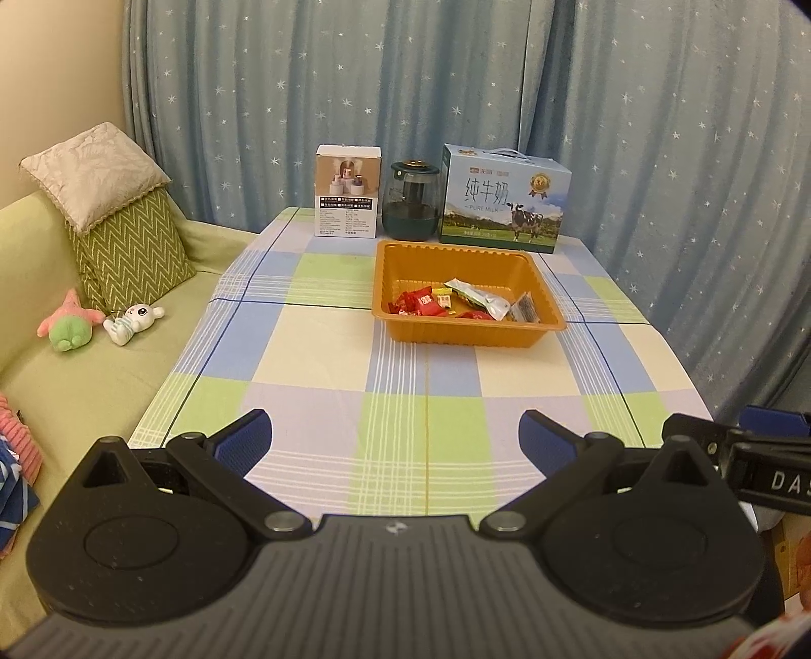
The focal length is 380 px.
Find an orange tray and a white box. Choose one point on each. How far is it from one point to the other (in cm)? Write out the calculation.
Orange tray: pixel (404, 266), depth ≈ 65.5 cm
White box: pixel (347, 172), depth ≈ 72.9 cm
Gap across the image ≈ 23.6 cm
Depth gap = 72.9 - 65.5 = 7.4 cm
Total distance = √(gap across the image² + depth gap²) = √(23.6² + 7.4²) = 24.7 cm
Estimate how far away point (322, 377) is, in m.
0.475
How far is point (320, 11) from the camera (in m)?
0.808
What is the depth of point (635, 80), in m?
0.680
